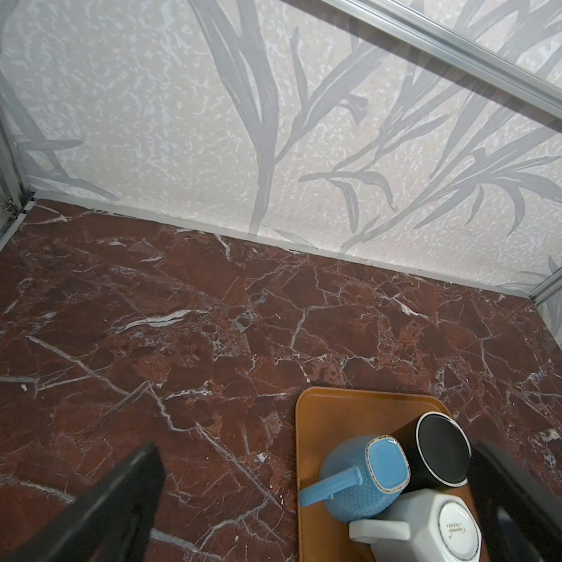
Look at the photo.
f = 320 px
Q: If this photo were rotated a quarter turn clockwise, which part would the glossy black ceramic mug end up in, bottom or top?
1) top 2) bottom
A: 2)
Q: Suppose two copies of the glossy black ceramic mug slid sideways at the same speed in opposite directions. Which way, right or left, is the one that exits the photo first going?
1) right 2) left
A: 1)
